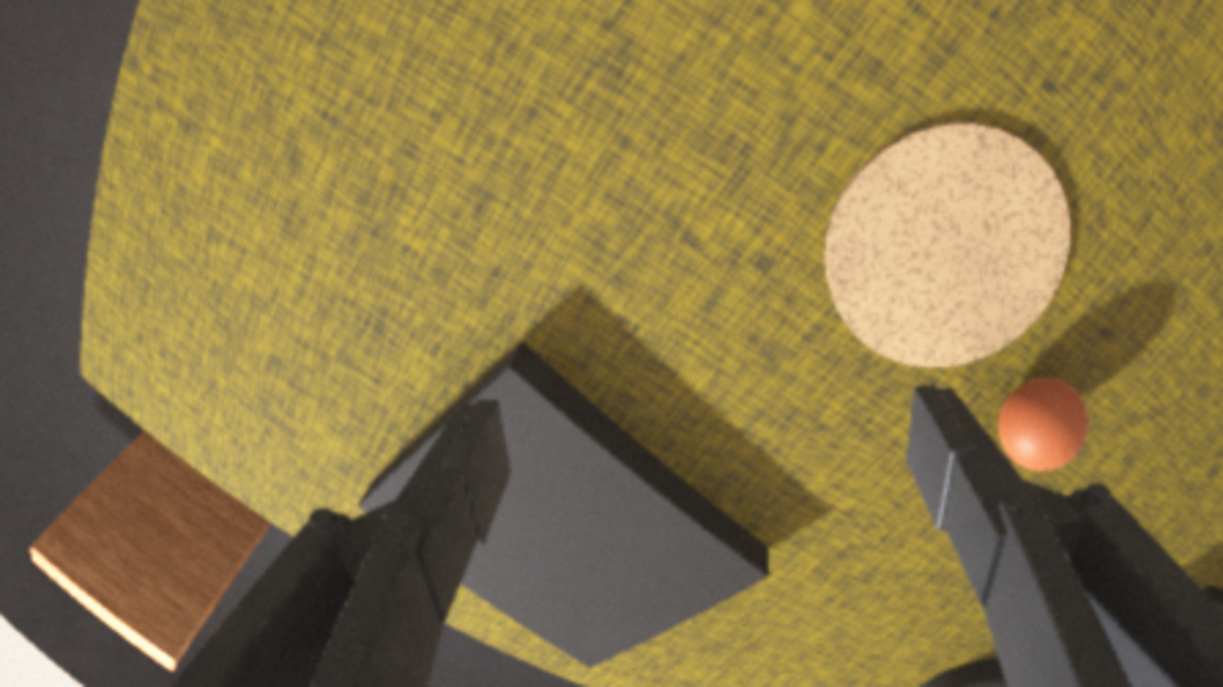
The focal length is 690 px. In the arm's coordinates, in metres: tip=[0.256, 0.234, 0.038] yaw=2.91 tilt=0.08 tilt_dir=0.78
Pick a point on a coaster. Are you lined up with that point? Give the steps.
Coaster: pixel (948, 244)
Where the gripper would land: (715, 241)
Error right in the image ≈ 0.089 m
Error up in the image ≈ -0.002 m
Image right, in the arm's axes = (cos(yaw), sin(yaw)) = (cos(2.91), sin(2.91)) = (-0.973, 0.230)
Image up, in the arm's axes = (-sin(yaw), cos(yaw)) = (-0.230, -0.973)
Move = error right × image right + error up × image up = 0.089 × (-0.973, 0.230) + (-0.002) × (-0.230, -0.973) = (-0.086, 0.022) m
New position = tip + move = (0.256, 0.234) + (-0.086, 0.022) = (0.170, 0.256) m
Distance to move = √((-0.086)² + 0.022²) = 0.089 m
Lined up (within 0.02 m)? 0.089 ≥ 0.02, so no
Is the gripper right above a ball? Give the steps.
Ball: pixel (1043, 422)
Where the gripper would land: (715, 241)
Error right in the image ≈ 0.130 m
Error up in the image ≈ -0.066 m
Image right, in the arm's axes = (cos(yaw), sin(yaw)) = (cos(2.91), sin(2.91)) = (-0.973, 0.230)
Image up, in the arm's axes = (-sin(yaw), cos(yaw)) = (-0.230, -0.973)
Move = error right × image right + error up × image up = 0.130 × (-0.973, 0.230) + (-0.066) × (-0.230, -0.973) = (-0.111, 0.094) m
New position = tip + move = (0.256, 0.234) + (-0.111, 0.094) = (0.145, 0.328) m
Distance to move = √((-0.111)² + 0.094²) = 0.145 m
Lined up (within 0.02 m)? 0.145 ≥ 0.02, so no
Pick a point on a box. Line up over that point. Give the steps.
Box: pixel (586, 521)
Where the gripper would land: (715, 241)
Error right in the image ≈ -0.060 m
Error up in the image ≈ -0.122 m
Image right, in the arm's axes = (cos(yaw), sin(yaw)) = (cos(2.91), sin(2.91)) = (-0.973, 0.230)
Image up, in the arm's axes = (-sin(yaw), cos(yaw)) = (-0.230, -0.973)
Move = error right × image right + error up × image up = -0.060 × (-0.973, 0.230) + (-0.122) × (-0.230, -0.973) = (0.086, 0.105) m
New position = tip + move = (0.256, 0.234) + (0.086, 0.105) = (0.342, 0.339) m
Distance to move = √(0.086² + 0.105²) = 0.136 m
Lined up to begin with (within 0.02 m)? 0.136 ≥ 0.02, so no
